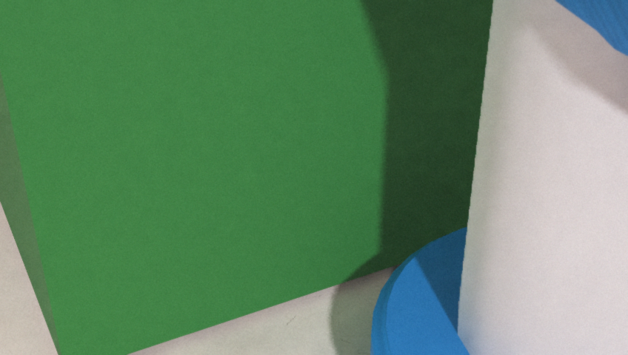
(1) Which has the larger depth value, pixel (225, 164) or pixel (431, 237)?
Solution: pixel (431, 237)
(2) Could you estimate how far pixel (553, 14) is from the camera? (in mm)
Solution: 181 mm
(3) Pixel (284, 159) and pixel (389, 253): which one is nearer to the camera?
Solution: pixel (284, 159)
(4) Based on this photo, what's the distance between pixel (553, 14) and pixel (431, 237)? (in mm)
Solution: 159 mm
